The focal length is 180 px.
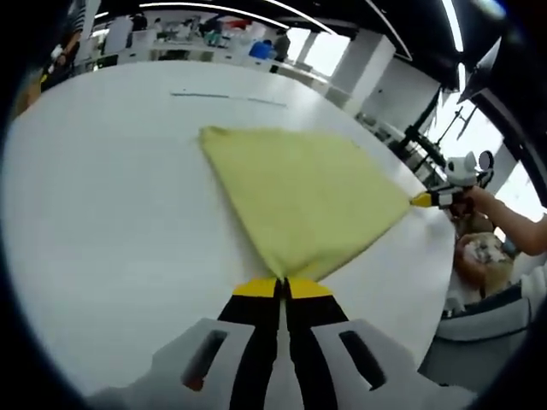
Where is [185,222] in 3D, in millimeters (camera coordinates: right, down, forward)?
(-79, 17, 133)

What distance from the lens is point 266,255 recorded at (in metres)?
0.135

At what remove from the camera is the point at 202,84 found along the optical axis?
36.5cm

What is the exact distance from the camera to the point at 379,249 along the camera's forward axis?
0.634ft

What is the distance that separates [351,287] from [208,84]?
1.720 feet

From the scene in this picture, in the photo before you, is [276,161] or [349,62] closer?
[276,161]

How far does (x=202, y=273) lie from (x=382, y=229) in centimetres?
22.0

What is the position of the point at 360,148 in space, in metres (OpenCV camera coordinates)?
(0.195, -0.132, 0.407)

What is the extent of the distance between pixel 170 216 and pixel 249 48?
2488 millimetres

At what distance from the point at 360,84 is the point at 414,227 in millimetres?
4048

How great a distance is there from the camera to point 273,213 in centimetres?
16.7

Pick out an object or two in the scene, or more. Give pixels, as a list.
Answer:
- white table [103, 214]

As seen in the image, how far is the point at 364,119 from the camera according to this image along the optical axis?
9.166 feet

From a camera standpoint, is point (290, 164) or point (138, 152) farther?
point (290, 164)

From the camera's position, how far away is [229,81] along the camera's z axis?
0.451 metres

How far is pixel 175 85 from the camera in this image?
0.317 m

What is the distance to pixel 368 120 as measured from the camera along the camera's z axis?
2.762m

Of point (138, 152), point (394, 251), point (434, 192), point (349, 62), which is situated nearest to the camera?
point (138, 152)
